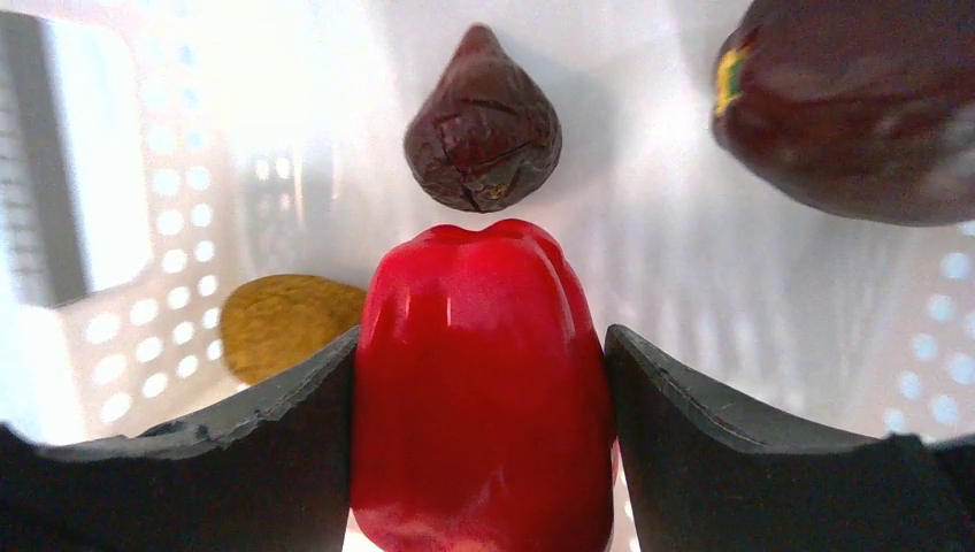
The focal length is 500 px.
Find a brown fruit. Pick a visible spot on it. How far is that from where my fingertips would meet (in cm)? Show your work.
Where the fingertips would meet: at (489, 335), depth: about 14.9 cm
Brown fruit: at (482, 143), depth: about 14.5 cm
Forward = object depth - fingertip depth = 14.5 - 14.9 = -0.4 cm
Right of the fingertips: about -0.2 cm
Down from the fingertips: about -5.7 cm
Total distance = sqrt(forward^2 + right^2 + down^2) = sqrt((-0.4)^2 + (-0.2)^2 + (-5.7)^2) = 5.7 cm
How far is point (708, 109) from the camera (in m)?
0.176
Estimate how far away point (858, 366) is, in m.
0.194
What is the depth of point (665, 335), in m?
0.202
